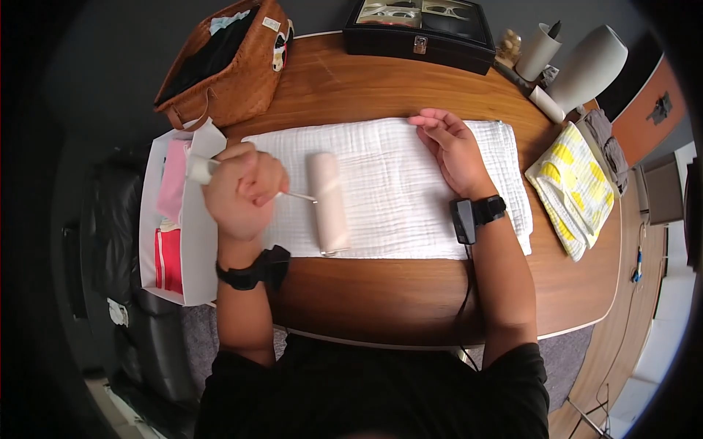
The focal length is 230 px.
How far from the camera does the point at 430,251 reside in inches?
13.81

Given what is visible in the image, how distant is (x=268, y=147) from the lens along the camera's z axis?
40.6 centimetres

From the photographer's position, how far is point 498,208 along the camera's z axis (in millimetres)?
286

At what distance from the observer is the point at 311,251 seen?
37.9 centimetres

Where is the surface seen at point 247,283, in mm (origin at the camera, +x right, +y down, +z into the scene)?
(-140, 88, 249)

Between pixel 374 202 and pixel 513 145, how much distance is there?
0.288m

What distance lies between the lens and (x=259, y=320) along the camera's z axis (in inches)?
11.26

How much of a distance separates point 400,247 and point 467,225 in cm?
11.2

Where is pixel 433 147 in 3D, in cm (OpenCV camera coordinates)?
(13.2, -11.9, 37.4)

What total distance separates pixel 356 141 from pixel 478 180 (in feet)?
0.711

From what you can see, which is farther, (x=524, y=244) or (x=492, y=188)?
(x=524, y=244)

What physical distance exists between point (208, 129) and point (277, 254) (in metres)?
0.327

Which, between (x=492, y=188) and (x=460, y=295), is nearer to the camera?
(x=492, y=188)

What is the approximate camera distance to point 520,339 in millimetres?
231

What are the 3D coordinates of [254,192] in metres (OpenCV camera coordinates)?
(-0.106, -0.022, 0.210)

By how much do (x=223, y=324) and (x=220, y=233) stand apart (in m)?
0.169

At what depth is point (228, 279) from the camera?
0.241 m

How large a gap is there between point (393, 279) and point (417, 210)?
127 millimetres

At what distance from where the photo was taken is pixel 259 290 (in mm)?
286

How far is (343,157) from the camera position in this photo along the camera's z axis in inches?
15.50

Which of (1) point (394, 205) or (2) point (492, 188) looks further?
(1) point (394, 205)
